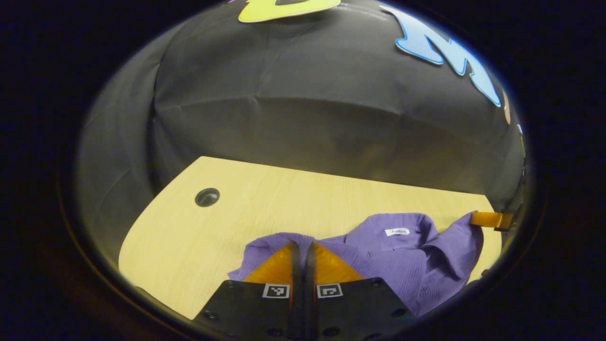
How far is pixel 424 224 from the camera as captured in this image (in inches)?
8.02

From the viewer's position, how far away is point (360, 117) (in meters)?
0.276

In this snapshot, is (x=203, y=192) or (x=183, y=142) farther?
(x=183, y=142)

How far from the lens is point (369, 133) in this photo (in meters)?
0.293

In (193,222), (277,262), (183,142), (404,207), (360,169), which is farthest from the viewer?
(183,142)

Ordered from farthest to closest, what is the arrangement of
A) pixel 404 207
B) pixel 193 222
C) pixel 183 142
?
pixel 183 142, pixel 404 207, pixel 193 222

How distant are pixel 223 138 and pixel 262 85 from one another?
0.684 ft

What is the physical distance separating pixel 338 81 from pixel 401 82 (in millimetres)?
130

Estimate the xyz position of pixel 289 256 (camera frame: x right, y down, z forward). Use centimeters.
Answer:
(-1.1, 7.6, 10.6)

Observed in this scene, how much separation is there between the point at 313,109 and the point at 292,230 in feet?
0.873

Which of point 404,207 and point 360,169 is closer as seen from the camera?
point 404,207

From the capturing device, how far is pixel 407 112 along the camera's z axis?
234mm

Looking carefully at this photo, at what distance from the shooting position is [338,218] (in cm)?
26.1

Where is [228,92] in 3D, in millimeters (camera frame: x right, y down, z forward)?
(-189, -235, 299)

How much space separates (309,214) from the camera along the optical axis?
0.267 metres

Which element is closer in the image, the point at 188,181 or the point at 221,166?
the point at 188,181

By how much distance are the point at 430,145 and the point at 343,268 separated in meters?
0.363

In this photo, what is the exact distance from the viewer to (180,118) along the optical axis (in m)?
0.374

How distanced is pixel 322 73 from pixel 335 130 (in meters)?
0.141

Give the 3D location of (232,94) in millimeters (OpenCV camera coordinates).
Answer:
(-177, -228, 300)

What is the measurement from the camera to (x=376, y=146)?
0.307 metres

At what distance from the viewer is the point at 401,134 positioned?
27.0cm

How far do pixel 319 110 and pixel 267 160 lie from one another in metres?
0.205
